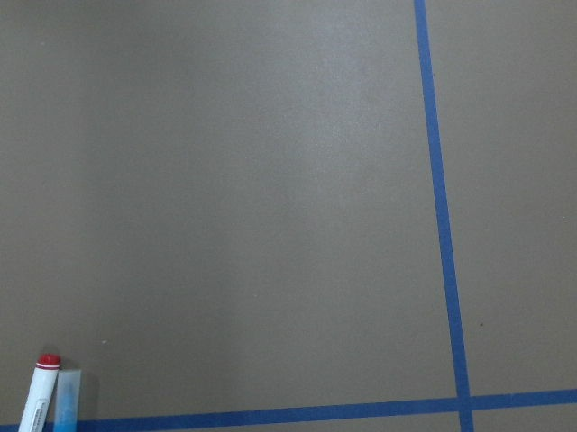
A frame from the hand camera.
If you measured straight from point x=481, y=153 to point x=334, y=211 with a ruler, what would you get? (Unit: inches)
5.4 in.
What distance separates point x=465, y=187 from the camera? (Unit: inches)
13.6 in.
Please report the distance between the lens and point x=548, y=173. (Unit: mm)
350 mm.
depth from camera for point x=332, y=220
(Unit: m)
0.337 m.
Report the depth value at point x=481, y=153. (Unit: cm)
35.2 cm.
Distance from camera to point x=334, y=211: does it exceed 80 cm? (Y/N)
N.
